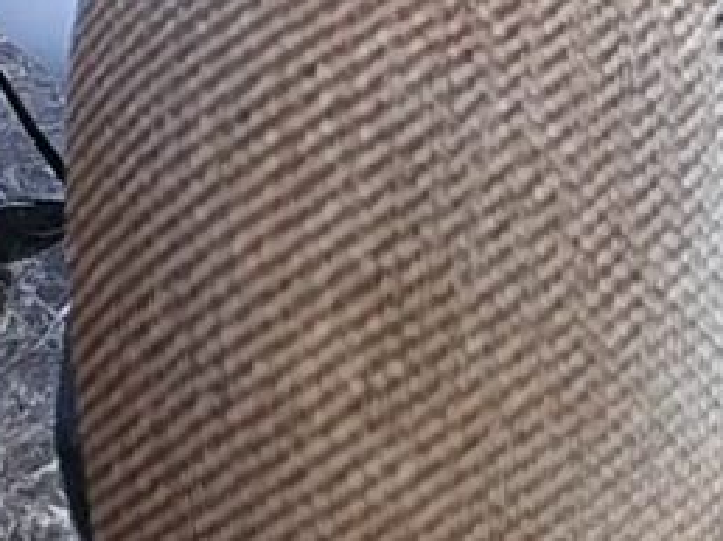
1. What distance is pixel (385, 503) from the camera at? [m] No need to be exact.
0.05 metres.
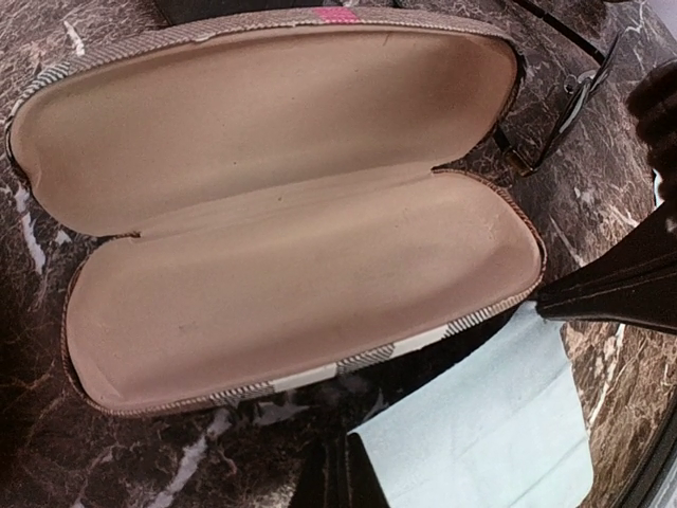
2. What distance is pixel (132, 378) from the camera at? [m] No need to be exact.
0.09 metres.
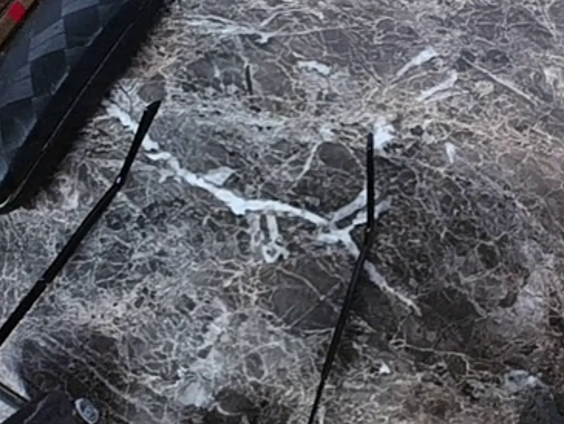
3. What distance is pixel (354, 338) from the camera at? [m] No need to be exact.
0.21 metres.
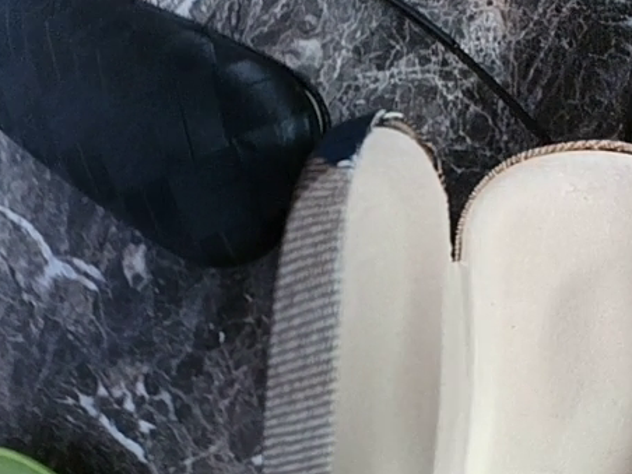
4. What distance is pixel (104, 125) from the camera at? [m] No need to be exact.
0.12 metres.
